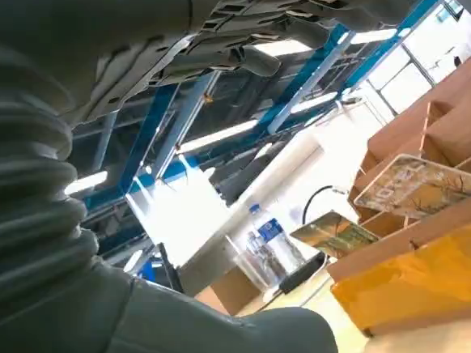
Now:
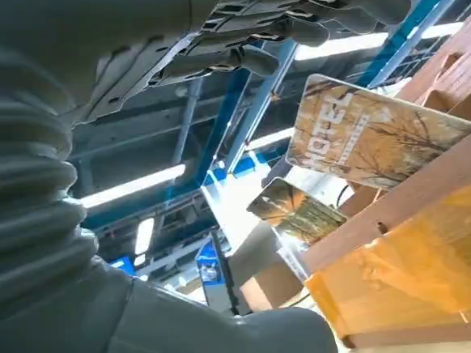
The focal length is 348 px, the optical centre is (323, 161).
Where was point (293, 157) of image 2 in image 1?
[361, 200]
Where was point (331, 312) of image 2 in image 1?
[354, 309]
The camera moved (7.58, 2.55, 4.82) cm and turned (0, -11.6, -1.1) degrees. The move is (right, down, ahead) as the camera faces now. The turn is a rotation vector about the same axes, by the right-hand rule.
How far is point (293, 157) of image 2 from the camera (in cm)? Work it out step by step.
Same point in image 1: (361, 200)
Lens distortion: small
Corrected for the turn = (361, 200) rotated by (0, 11.6, 1.1) degrees = (434, 203)
Parallax in x = 434 - 293 = 141 px
Pixels from centre = 434 - 323 = 111 px
Depth = (focal length * move right - pixels from centre * move ahead) / parallax = (348 * 7.58 - 111 * 4.82) / 141 = (2637.84 - 535.02) / 141 = 2102.82 / 141 = 14.9 cm
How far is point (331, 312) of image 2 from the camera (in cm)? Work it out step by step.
Same point in image 1: (354, 309)
Lens distortion: small
Corrected for the turn = (354, 309) rotated by (0, 11.6, 1.1) degrees = (424, 316)
Parallax in x = 424 - 331 = 93 px
Pixels from centre = 424 - 323 = 101 px
Depth = (focal length * move right - pixels from centre * move ahead) / parallax = (348 * 7.58 - 101 * 4.82) / 93 = (2637.84 - 486.82) / 93 = 2151.02 / 93 = 23.1 cm
